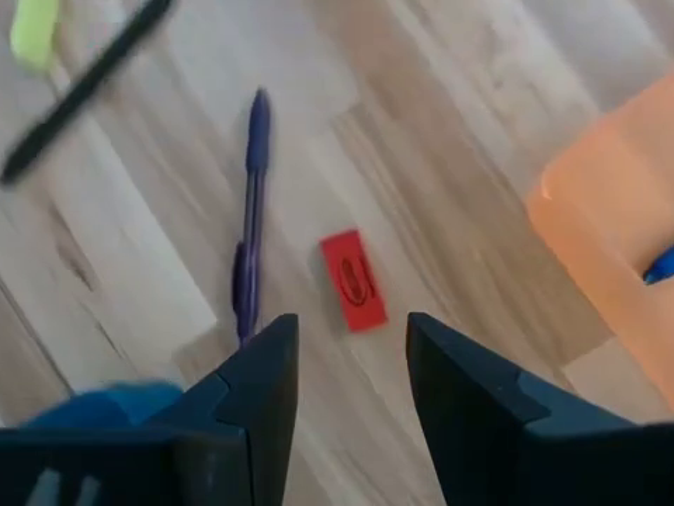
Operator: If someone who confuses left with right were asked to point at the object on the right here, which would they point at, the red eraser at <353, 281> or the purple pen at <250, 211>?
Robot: The purple pen.
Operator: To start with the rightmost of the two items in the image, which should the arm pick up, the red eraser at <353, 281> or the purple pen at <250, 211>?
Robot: The red eraser.
